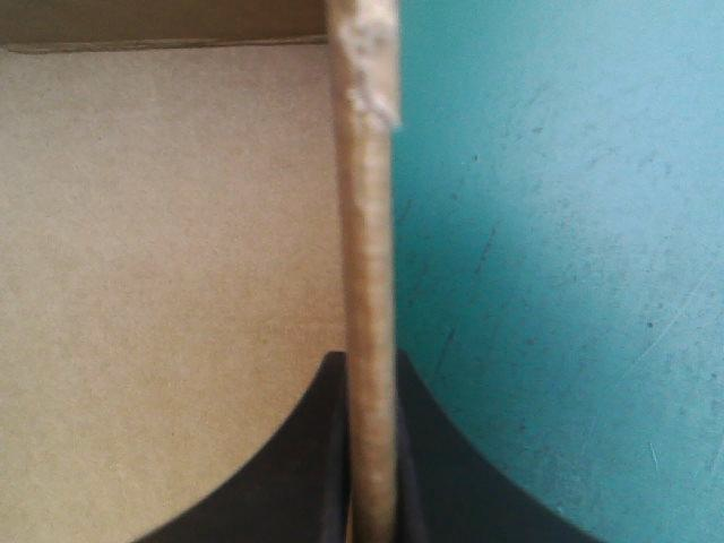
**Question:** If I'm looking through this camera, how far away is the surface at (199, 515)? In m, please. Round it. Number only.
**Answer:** 0.06

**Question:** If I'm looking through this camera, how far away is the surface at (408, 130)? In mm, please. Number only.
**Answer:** 301

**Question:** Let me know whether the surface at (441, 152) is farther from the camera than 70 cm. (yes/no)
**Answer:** no

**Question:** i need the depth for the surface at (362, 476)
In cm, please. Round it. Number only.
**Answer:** 8

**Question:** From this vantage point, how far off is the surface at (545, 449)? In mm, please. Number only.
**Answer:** 261

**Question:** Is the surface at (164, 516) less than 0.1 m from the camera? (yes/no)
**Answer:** no

